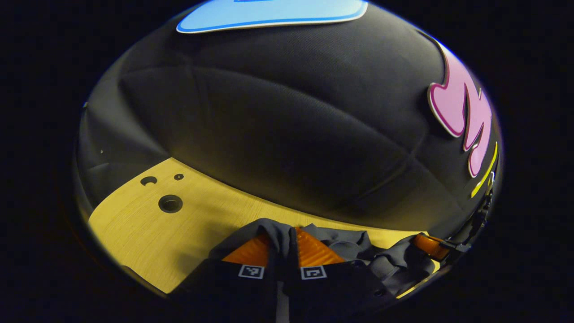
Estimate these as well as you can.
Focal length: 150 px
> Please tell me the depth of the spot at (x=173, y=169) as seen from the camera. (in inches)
11.2 inches
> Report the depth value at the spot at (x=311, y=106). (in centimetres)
13.6 centimetres
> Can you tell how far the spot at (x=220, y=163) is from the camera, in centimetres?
24.9 centimetres
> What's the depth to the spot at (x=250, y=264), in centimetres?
7.1 centimetres
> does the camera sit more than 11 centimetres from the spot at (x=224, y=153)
yes
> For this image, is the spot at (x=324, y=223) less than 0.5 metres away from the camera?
yes
